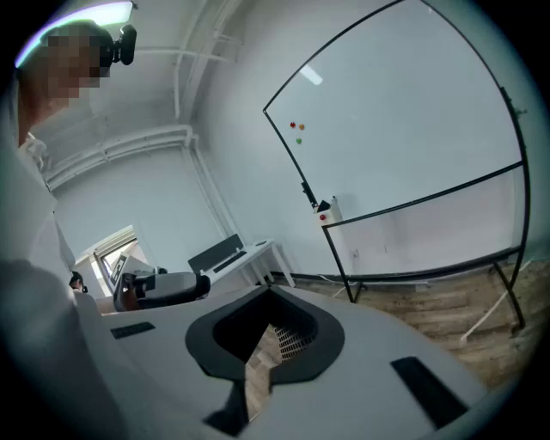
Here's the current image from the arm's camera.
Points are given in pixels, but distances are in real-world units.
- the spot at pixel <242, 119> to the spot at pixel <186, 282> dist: 1777 millimetres.
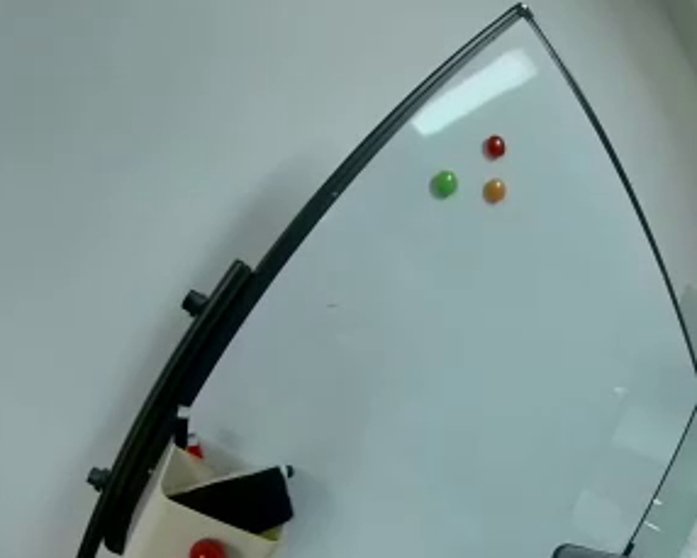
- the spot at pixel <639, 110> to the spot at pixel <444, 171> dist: 1411 millimetres.
